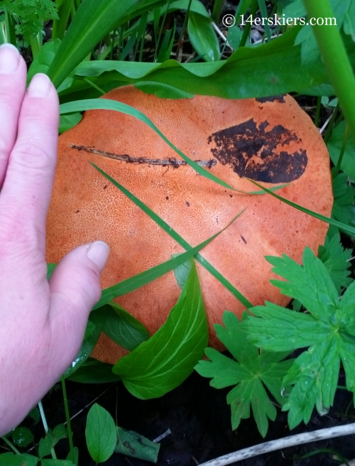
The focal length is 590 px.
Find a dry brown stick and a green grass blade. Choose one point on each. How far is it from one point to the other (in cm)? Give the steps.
Dry brown stick: pixel (145, 159), depth ≈ 30.3 cm
Green grass blade: pixel (141, 117), depth ≈ 29.4 cm
Difference across the image ≈ 1.9 cm
Depth difference = 30.3 − 29.4 = 0.9 cm
Total distance = √(difference across the image² + depth difference²) = √(1.9² + 0.9²) = 2.1 cm
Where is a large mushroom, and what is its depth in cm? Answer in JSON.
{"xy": [191, 196], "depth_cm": 29.9}
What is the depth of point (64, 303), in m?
0.256
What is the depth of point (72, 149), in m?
0.309
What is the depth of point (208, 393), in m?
0.363
